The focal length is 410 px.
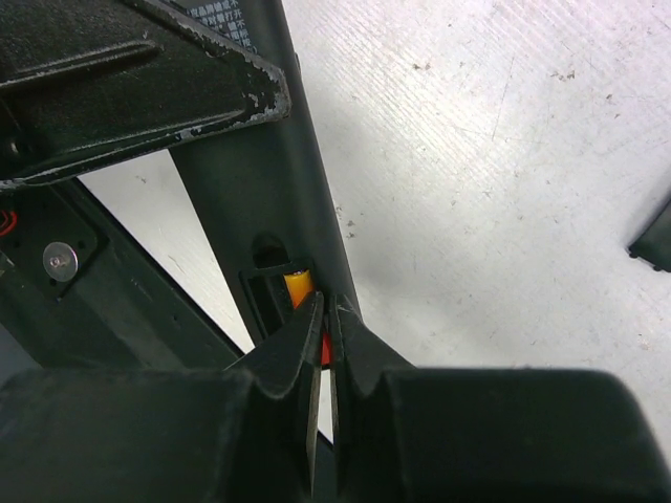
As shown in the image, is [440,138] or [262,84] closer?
[262,84]

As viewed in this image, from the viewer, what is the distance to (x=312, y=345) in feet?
0.337

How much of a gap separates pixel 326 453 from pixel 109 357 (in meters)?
0.178

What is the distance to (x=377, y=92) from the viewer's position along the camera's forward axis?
0.249 meters

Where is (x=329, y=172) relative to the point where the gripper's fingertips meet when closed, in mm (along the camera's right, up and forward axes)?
(1, 68, 112)

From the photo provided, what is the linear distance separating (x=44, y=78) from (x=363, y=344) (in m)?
0.107

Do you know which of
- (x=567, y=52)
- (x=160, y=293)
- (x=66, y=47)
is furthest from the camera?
(x=160, y=293)

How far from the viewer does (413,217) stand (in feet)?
0.839

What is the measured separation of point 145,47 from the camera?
108mm

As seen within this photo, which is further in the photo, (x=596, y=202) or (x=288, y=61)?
(x=596, y=202)

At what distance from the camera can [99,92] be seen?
0.111 metres

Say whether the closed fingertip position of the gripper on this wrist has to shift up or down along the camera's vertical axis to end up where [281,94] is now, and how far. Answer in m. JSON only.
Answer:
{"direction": "up", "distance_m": 0.061}

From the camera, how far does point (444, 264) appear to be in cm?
25.6

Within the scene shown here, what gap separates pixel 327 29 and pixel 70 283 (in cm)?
25.6

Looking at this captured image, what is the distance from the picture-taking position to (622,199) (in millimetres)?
232

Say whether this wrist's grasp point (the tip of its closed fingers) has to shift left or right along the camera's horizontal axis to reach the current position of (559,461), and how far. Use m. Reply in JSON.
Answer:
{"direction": "right", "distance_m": 0.019}

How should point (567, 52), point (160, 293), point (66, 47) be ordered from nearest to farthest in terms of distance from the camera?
point (66, 47)
point (567, 52)
point (160, 293)

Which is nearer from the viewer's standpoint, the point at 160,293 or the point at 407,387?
the point at 407,387

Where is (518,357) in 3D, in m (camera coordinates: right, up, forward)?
(0.115, -0.067, 0.255)

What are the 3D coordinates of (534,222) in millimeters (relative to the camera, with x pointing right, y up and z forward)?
(119, 16, 243)

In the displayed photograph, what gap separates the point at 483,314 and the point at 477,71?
0.145 metres

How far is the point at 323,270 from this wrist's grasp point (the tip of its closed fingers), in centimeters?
1.4

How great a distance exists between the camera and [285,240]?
13.7 centimetres

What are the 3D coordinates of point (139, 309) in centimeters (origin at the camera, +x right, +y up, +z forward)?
(-14.2, -4.4, 30.1)

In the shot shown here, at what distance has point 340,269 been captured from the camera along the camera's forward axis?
0.478 feet

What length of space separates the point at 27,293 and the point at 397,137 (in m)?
0.303

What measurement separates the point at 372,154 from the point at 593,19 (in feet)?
0.456
